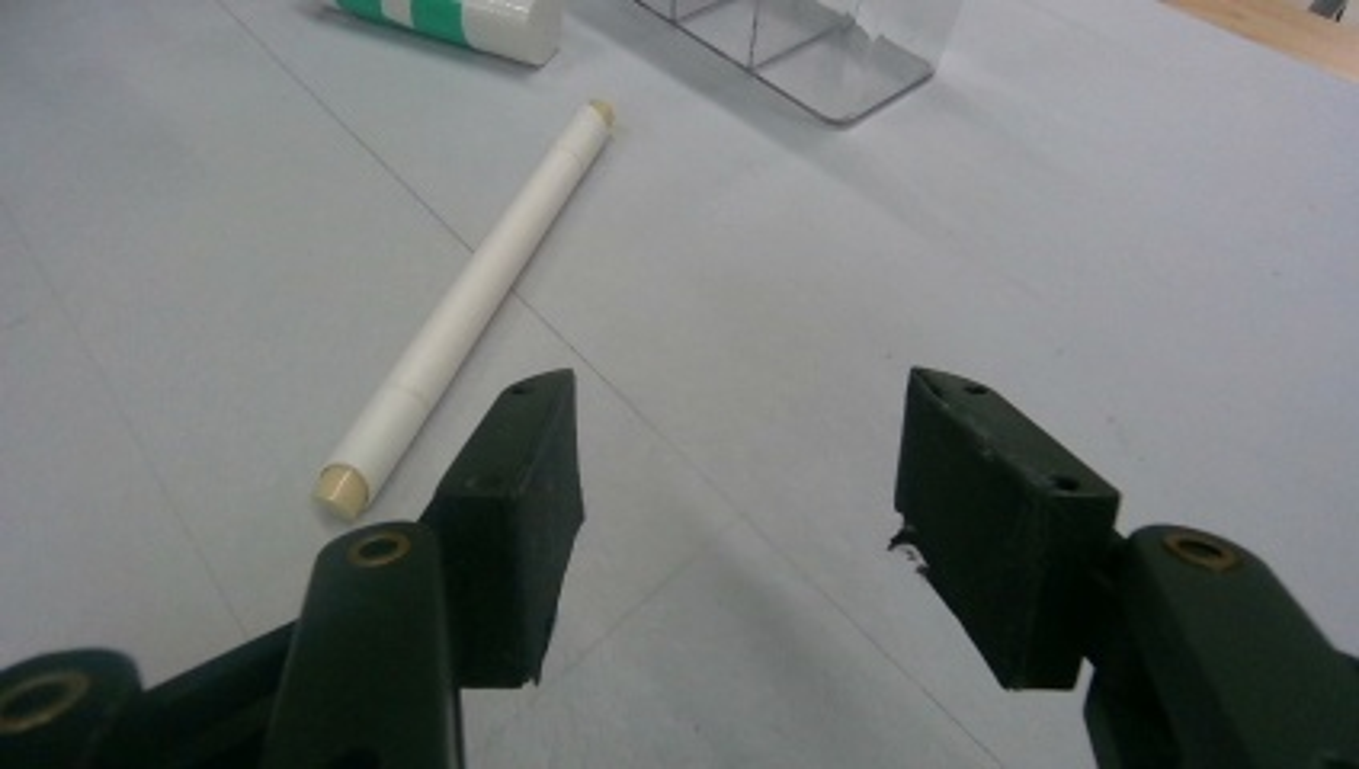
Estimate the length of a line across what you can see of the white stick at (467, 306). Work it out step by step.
Actual size ≈ 1.3 cm
Edges: (445, 292), (488, 320)
Size in pixels = √((488 − 445)² + (320 − 292)²) = 51 px
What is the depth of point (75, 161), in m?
0.21
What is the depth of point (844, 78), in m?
0.24
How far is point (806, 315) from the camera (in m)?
0.19
